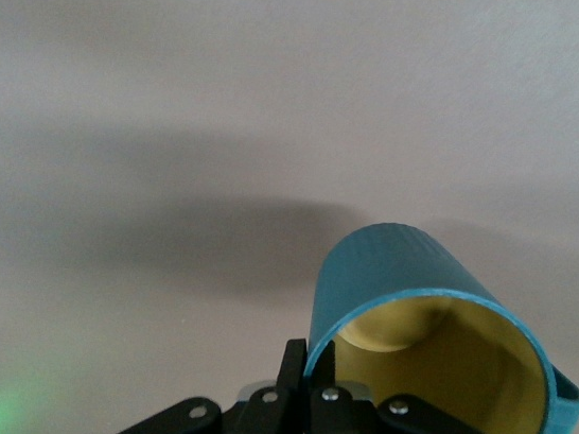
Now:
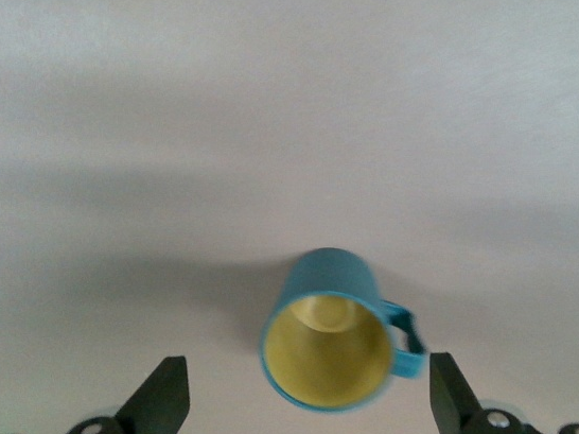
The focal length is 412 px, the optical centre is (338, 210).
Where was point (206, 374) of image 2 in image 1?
[245, 324]
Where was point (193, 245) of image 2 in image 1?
[237, 191]
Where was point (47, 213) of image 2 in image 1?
[91, 151]
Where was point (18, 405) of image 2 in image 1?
[64, 340]
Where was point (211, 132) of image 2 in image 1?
[261, 69]
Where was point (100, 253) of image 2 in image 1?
[142, 194]
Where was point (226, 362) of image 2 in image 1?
[266, 314]
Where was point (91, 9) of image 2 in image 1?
out of view
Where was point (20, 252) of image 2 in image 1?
[65, 189]
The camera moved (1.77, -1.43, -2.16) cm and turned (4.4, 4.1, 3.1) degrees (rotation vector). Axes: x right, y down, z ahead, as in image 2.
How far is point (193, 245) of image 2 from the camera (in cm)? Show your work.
Match in image 1: (237, 191)
Lens distortion: small
Corrected for the turn = (237, 191) rotated by (-4.4, -4.1, -3.1) degrees = (205, 229)
Shift in y = 229 - 245 = -16 px
Pixels from centre = 229 - 210 = 19 px
Depth = (focal length * move down - pixels from centre * move ahead) / shift = (412 * (-1.43) - 19 * (-2.16)) / (-16) = (-589.16 - (-41.04)) / (-16) = -548.12 / (-16) = 34.3 cm
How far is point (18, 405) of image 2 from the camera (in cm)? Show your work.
Match in image 1: (64, 340)
Lens distortion: small
Corrected for the turn = (64, 340) rotated by (-4.4, -4.1, -3.1) degrees = (19, 401)
Shift in y = 401 - 405 = -4 px, too small to triangulate
Depth ≈ 36.8 cm
